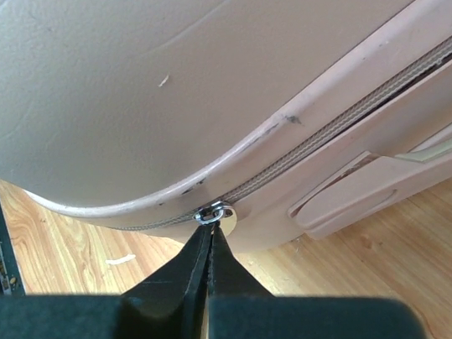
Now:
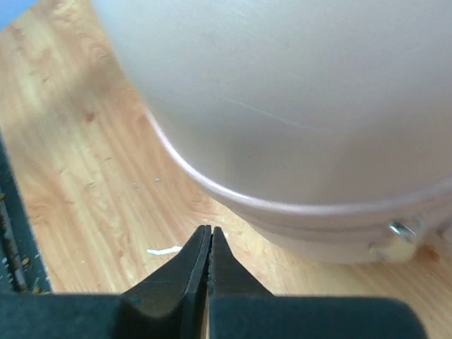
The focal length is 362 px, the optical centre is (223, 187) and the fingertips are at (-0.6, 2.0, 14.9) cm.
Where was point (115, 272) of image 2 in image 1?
[79, 284]
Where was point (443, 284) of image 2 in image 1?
[373, 270]
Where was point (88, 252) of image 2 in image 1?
[57, 268]
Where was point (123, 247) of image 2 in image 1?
[85, 259]
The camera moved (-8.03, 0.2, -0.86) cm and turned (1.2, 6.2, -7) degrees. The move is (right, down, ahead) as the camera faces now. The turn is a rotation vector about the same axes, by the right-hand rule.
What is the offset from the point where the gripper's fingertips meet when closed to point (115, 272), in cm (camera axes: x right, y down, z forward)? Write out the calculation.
Same point in image 1: (79, 284)
Lens distortion: small
Without the rotation = (79, 284) rotated by (-1.2, -6.2, 7) degrees = (18, 276)
Shift in x = 18 - 115 = -97 px
Pixels from centre = 18 - 223 = -205 px
Depth = (focal length * move right - pixels from centre * move ahead) / shift = (362 * (-8.03) - (-205) * (-0.86)) / (-97) = (-2906.86 - 176.3) / (-97) = -3083.16 / (-97) = 31.8 cm
Right of the camera = (x - centre x) * depth / focal length = (115 - 223) * 31.8 / 362 = -9.5 cm
Down from the camera = (y - centre y) * depth / focal length = (272 - 187) * 31.8 / 362 = 7.5 cm
From the fingertips = (right, down, depth) - fingertips = (-9.5, 7.5, 31.8) - (-0.6, 2.0, 14.9) = (-8.9, 5.5, 16.9) cm
Would closing now pinch that exact spot? no
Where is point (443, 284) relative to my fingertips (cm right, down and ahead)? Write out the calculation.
Same point in image 1: (373, 270)
Lens distortion: small
Without the rotation = (373, 270) rotated by (-1.2, -6.2, 7) degrees = (319, 290)
Shift in x = 319 - 443 = -124 px
Pixels from centre = 319 - 223 = 96 px
Depth = (focal length * move right - pixels from centre * move ahead) / shift = (362 * (-8.03) - 96 * (-0.86)) / (-124) = (-2906.86 - (-82.56)) / (-124) = -2824.3 / (-124) = 22.8 cm
Right of the camera = (x - centre x) * depth / focal length = (443 - 223) * 22.8 / 362 = 13.9 cm
Down from the camera = (y - centre y) * depth / focal length = (284 - 187) * 22.8 / 362 = 6.1 cm
From the fingertips = (right, down, depth) - fingertips = (13.9, 6.1, 22.8) - (-0.6, 2.0, 14.9) = (14.5, 4.1, 7.9) cm
Would closing now pinch that exact spot? no
